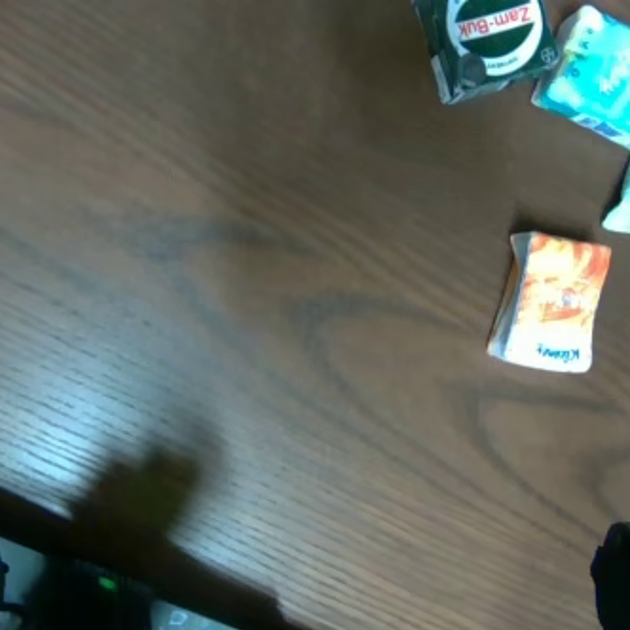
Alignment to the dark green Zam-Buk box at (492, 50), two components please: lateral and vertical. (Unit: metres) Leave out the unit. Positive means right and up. (0.107, 0.069)
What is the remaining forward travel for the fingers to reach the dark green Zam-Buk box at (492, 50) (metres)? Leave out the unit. 0.294
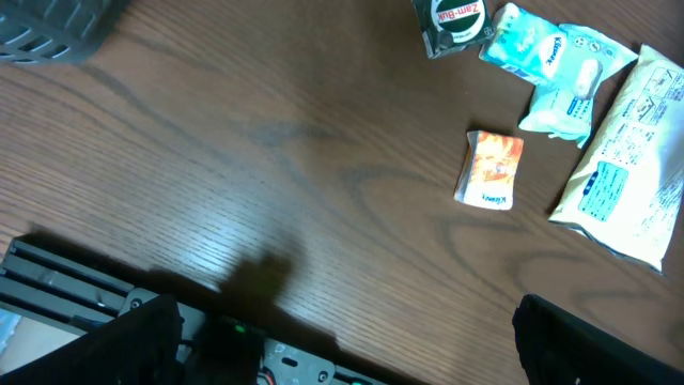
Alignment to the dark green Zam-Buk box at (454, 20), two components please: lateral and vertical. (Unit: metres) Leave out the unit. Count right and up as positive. (0.105, 0.075)
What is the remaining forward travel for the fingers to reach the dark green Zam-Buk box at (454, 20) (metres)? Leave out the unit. 0.296
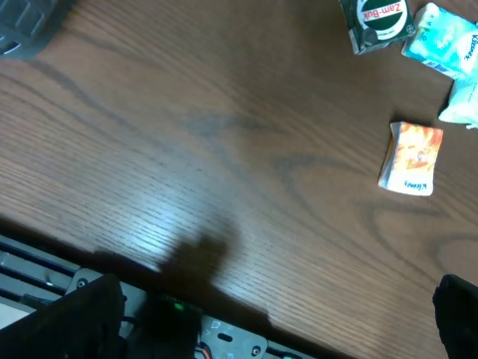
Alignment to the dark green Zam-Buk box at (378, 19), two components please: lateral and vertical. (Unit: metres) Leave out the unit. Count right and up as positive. (0.105, 0.075)
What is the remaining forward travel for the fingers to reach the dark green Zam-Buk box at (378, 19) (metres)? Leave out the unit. 0.296
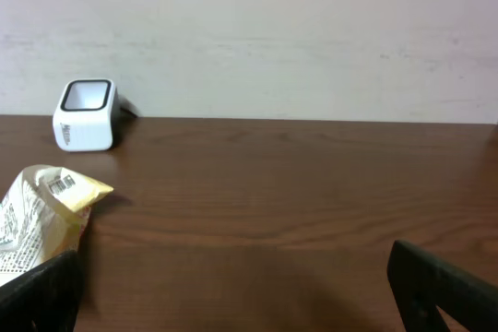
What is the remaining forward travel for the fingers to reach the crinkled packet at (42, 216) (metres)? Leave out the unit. 0.138
